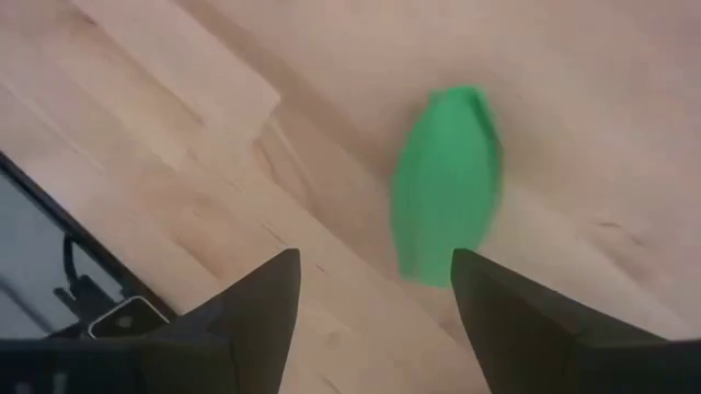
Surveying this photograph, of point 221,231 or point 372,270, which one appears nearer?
point 372,270

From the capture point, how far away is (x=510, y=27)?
16.0 centimetres

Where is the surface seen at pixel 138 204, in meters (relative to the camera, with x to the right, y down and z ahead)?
(-0.155, 0.004, 0.262)

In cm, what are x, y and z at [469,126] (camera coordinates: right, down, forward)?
(5.2, -3.1, 15.1)

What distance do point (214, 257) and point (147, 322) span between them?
7.2 cm

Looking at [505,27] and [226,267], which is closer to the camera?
[505,27]

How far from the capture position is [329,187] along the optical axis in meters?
0.21

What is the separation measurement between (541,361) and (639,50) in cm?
15.1

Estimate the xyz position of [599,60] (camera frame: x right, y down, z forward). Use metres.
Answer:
(0.110, -0.060, 0.153)

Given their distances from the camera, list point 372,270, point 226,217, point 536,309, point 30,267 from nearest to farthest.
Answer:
point 536,309 → point 372,270 → point 226,217 → point 30,267

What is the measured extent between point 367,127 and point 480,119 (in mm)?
62

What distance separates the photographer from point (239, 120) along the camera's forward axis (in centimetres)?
21.6

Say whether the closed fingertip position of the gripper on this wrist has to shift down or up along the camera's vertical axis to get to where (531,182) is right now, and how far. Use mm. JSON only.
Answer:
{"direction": "up", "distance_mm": 27}

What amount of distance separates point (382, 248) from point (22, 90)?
0.971 feet

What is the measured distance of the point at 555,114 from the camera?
16.4cm

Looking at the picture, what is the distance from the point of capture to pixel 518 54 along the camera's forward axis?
0.16 m

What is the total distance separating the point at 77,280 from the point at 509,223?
1.035 ft

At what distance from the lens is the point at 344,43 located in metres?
0.18

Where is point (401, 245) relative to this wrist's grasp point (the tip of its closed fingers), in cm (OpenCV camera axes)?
(1.5, 0.3, 5.7)

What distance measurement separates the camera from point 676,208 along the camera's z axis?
0.16 metres

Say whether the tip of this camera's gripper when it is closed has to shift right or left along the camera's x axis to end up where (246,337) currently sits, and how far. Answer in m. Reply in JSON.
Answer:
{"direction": "left", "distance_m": 0.028}

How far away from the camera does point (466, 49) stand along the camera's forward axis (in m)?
0.17

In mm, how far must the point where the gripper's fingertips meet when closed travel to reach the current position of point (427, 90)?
105

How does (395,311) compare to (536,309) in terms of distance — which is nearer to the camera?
(536,309)

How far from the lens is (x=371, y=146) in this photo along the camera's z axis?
0.20 metres

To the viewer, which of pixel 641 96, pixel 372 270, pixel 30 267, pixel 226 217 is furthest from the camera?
pixel 30 267

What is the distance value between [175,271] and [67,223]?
0.372 ft
